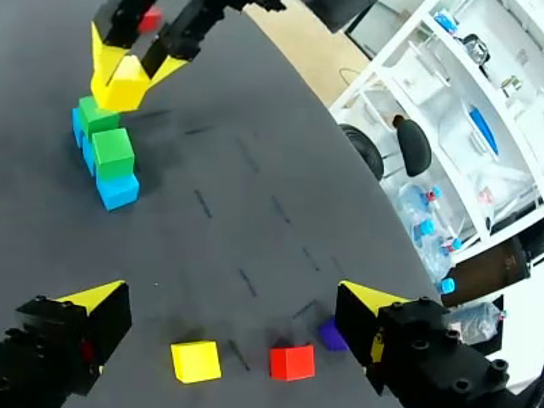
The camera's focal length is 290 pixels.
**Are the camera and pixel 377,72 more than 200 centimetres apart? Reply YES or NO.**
NO.

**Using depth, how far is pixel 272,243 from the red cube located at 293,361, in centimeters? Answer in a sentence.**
The actual distance between pixel 272,243 and the red cube located at 293,361 is close to 12.7 centimetres.

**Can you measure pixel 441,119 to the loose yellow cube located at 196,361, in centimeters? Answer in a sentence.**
Measured in 3D, the distance from pixel 441,119 to the loose yellow cube located at 196,361 is 164.6 centimetres.

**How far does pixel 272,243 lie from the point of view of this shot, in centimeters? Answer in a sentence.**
As far as I can tell, pixel 272,243 is 30.4 centimetres from the camera.

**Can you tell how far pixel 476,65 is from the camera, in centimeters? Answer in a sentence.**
Pixel 476,65 sits 92.5 centimetres from the camera.

